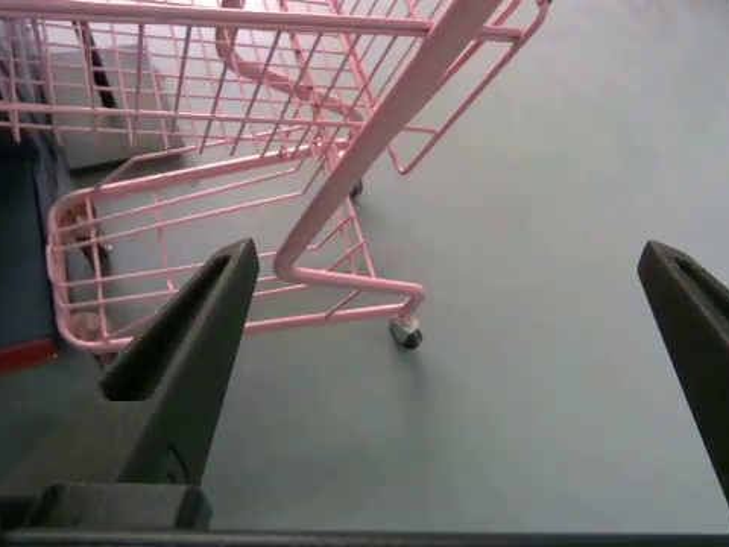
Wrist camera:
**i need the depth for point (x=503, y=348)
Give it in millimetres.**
1114 millimetres

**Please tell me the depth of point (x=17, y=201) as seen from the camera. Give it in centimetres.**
86.1 centimetres

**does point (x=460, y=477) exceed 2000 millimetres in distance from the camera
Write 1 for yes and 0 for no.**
0

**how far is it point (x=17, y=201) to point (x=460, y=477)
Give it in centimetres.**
91.8 centimetres

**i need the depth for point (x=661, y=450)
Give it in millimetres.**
1091 millimetres

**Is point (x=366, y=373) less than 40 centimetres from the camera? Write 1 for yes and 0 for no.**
0

